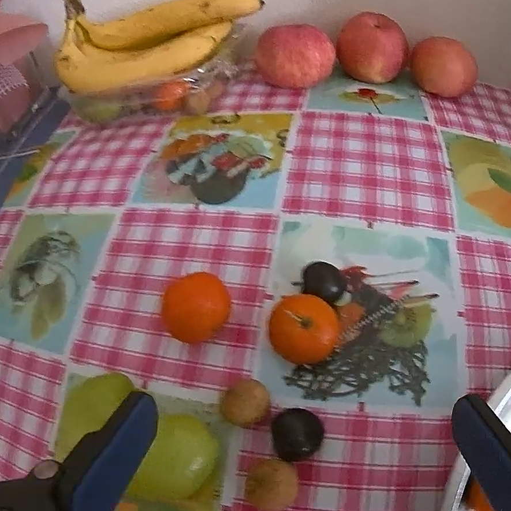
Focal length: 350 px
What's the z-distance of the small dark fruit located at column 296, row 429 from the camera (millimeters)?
159 mm
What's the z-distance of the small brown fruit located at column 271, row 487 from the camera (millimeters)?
144 mm
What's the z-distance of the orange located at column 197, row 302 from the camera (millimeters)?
175 mm
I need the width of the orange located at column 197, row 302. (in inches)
1.5 in
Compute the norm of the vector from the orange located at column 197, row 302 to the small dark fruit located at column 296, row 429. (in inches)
3.2 in
